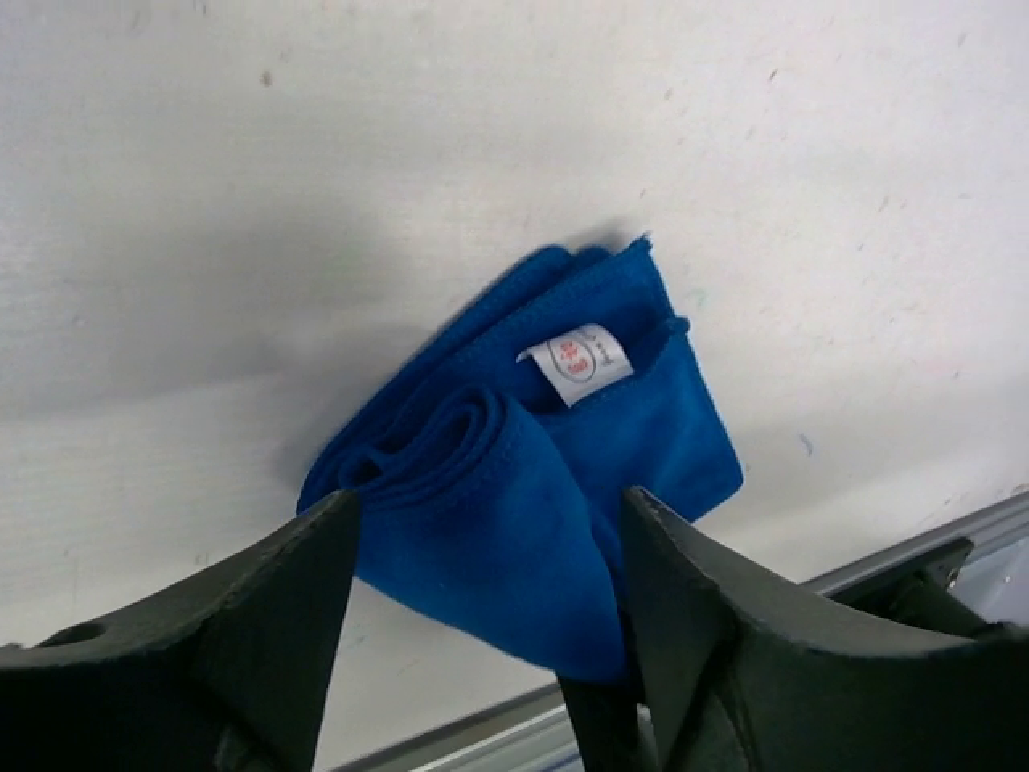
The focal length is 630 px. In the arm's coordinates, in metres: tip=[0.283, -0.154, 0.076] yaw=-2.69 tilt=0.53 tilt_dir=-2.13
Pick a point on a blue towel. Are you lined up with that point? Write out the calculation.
Blue towel: at (487, 481)
Going straight down, the gripper lands at: (404, 369)
Offset right in the image: about 0.009 m
Offset up in the image: about -0.018 m
Image right, in the arm's axes = (cos(yaw), sin(yaw)) = (cos(-2.69), sin(-2.69)) = (-0.900, -0.436)
Image up, in the arm's axes = (-sin(yaw), cos(yaw)) = (0.436, -0.900)
Move = offset right * image right + offset up * image up = 0.009 * (-0.900, -0.436) + (-0.018) * (0.436, -0.900) = (-0.016, 0.012) m
New position = tip + move = (0.283, -0.154) + (-0.016, 0.012) = (0.267, -0.142) m
Length of the move = sqrt((-0.016)^2 + 0.012^2) = 0.02000 m
Lined up (within 0.02 m)? 0.02000 >= 0.02, so no
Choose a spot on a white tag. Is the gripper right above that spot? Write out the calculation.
White tag: at (584, 361)
Going straight down, the gripper lands at: (404, 369)
Offset right in the image: about 0.053 m
Offset up in the image: about 0.000 m
Image right, in the arm's axes = (cos(yaw), sin(yaw)) = (cos(-2.69), sin(-2.69)) = (-0.900, -0.436)
Image up, in the arm's axes = (-sin(yaw), cos(yaw)) = (0.436, -0.900)
Move = offset right * image right + offset up * image up = 0.053 * (-0.900, -0.436) + 0.000 * (0.436, -0.900) = (-0.048, -0.023) m
New position = tip + move = (0.283, -0.154) + (-0.048, -0.023) = (0.235, -0.177) m
Length of the move = sqrt((-0.048)^2 + (-0.023)^2) = 0.053 m
Lined up (within 0.02 m)? 0.053 >= 0.02, so no
